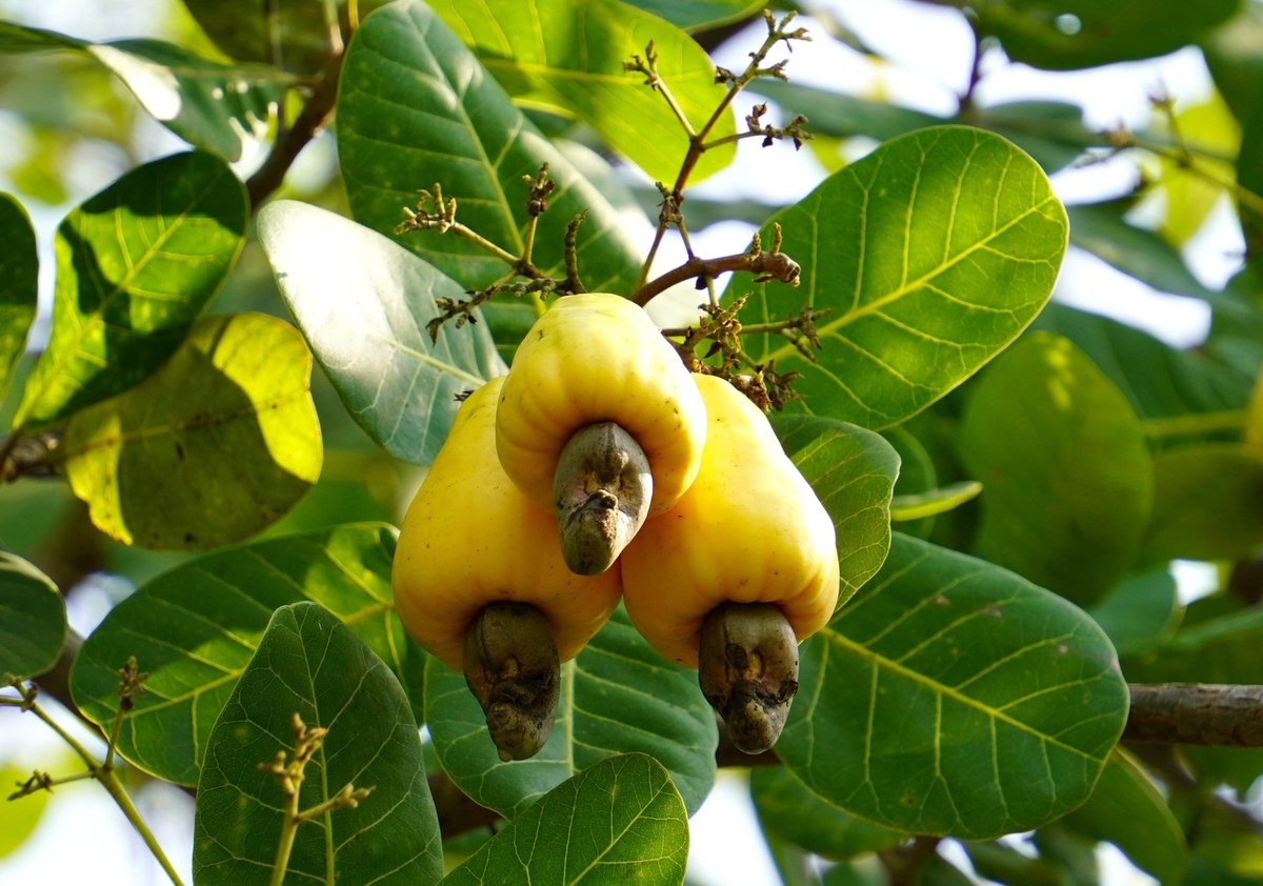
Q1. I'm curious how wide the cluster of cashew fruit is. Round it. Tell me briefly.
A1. Somewhere near 9cm.

